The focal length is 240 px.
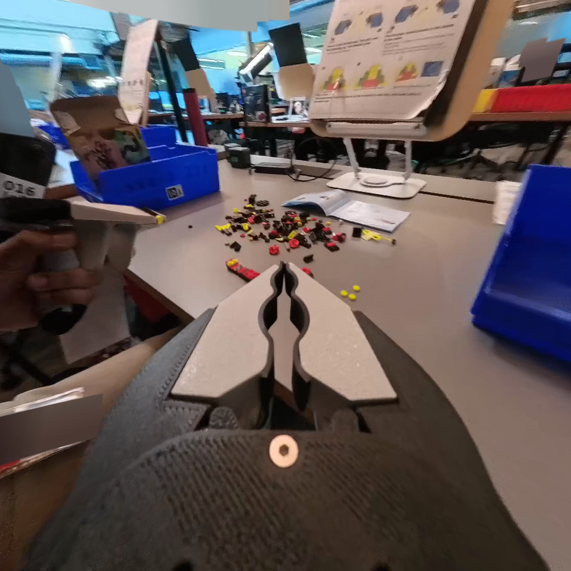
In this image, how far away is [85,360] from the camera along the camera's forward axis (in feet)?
3.414

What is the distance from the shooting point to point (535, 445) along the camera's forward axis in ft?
0.548

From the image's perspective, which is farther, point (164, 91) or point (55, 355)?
point (164, 91)

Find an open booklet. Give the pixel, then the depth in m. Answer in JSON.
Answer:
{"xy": [346, 210], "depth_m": 0.506}

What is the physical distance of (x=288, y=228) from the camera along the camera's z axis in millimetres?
465

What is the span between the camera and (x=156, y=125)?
919mm

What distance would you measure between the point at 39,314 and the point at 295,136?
7.864ft

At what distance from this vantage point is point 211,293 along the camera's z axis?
31.9cm

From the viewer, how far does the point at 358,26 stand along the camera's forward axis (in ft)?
1.662

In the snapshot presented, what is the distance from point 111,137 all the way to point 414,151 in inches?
93.72

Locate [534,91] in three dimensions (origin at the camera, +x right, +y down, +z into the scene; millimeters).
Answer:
(1270, -988, 1221)

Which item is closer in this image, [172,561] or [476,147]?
[172,561]

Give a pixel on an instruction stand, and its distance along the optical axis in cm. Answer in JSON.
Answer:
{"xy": [377, 182], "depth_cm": 62.9}

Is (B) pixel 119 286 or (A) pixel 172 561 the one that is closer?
(A) pixel 172 561

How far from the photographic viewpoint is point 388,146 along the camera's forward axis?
85.81 inches

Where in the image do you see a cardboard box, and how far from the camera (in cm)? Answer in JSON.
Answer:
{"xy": [110, 149], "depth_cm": 53.1}

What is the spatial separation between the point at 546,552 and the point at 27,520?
14.42 inches

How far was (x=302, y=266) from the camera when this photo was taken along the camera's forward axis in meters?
0.361

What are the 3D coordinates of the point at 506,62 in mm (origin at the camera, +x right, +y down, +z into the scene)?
(1818, -1835, 1967)

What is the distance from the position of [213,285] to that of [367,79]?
0.540 m
